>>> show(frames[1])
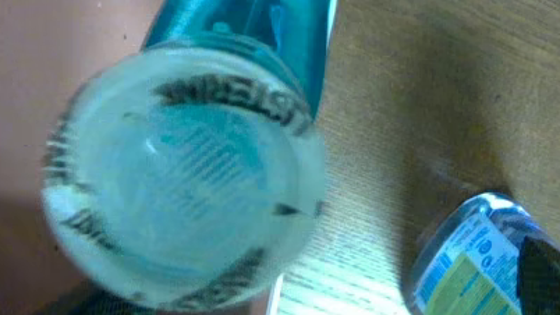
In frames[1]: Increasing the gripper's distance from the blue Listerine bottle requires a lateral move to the right.
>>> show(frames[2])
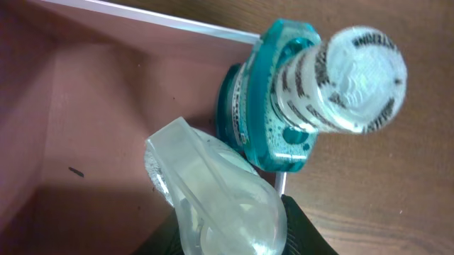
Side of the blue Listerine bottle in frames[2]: right.
